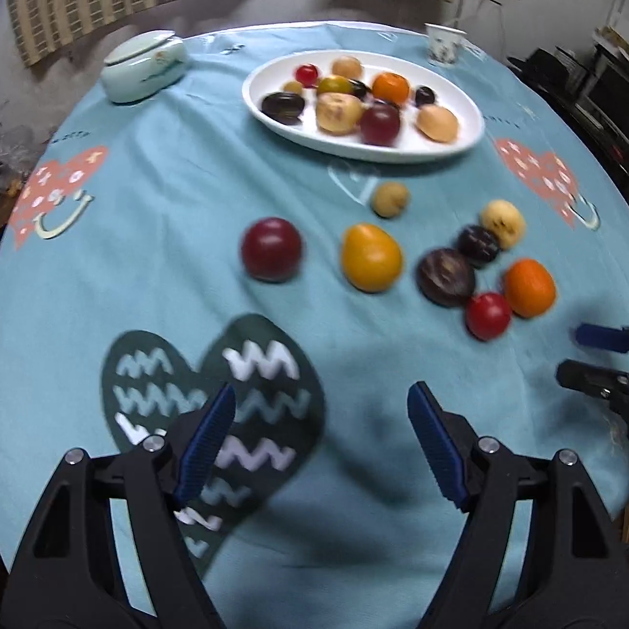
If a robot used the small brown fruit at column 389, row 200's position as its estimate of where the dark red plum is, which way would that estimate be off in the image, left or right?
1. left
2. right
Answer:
2
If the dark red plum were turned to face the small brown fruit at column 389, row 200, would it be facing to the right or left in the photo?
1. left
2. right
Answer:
2
